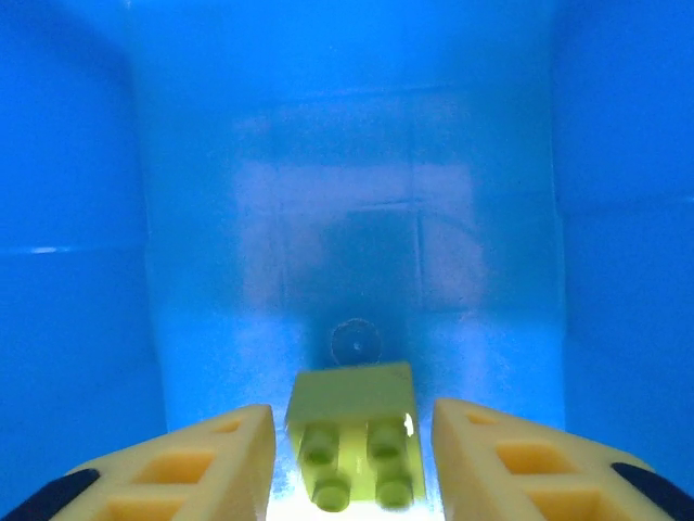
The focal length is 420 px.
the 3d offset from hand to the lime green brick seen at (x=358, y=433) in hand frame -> 0.1 centimeters right, 0.5 centimeters down, 0.1 centimeters forward
